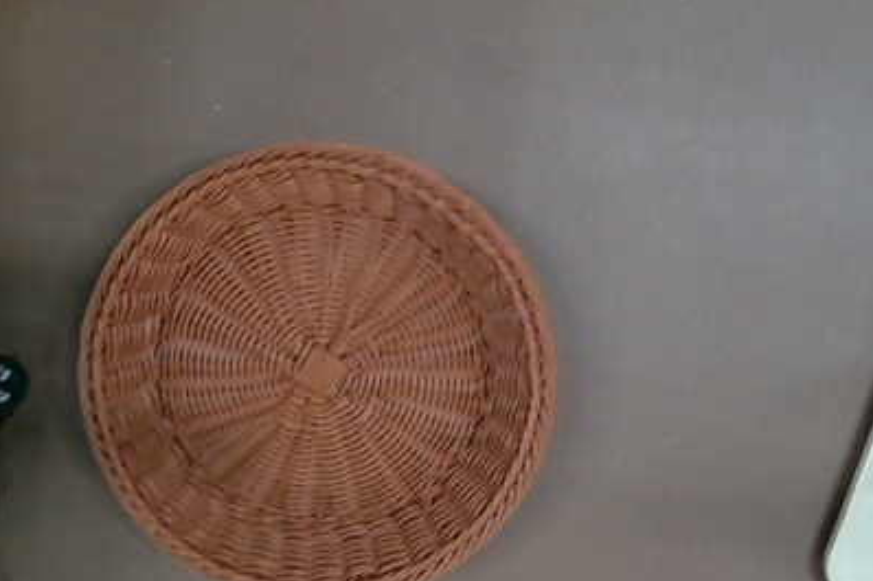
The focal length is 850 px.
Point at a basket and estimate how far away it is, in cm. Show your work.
Position in the image: (321, 386)
Edges: (80, 374), (553, 374)
Apparent span = 553 - 80 = 473 px
True span ≈ 29.1 cm
Distance from the camera = focal length × true span / apparent span = 850 × 29.1 / 473 = 52.3 cm
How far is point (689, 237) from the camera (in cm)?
55.8
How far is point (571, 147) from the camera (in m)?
0.546
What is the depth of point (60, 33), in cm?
53.0
